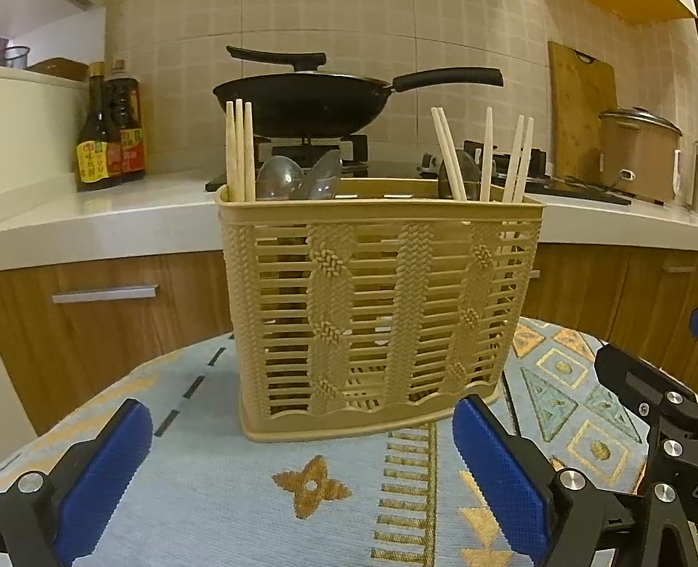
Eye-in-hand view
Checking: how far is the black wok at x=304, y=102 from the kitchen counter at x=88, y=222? The real-world distance between the black wok at x=304, y=102 and the kitchen counter at x=88, y=222 is approximately 0.362 m.
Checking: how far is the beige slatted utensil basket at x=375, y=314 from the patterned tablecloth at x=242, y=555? The real-world distance between the beige slatted utensil basket at x=375, y=314 and the patterned tablecloth at x=242, y=555 is approximately 0.142 m.
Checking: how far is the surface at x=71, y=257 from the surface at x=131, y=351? The real-world distance between the surface at x=71, y=257 and the surface at x=131, y=351 is approximately 0.142 m.
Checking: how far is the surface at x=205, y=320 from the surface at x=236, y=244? The real-world distance between the surface at x=205, y=320 and the surface at x=236, y=244 is approximately 0.276 m.
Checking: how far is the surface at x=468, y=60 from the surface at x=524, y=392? The real-world distance between the surface at x=468, y=60 and the surface at x=524, y=392 is approximately 0.981 m.
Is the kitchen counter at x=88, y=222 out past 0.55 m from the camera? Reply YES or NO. NO
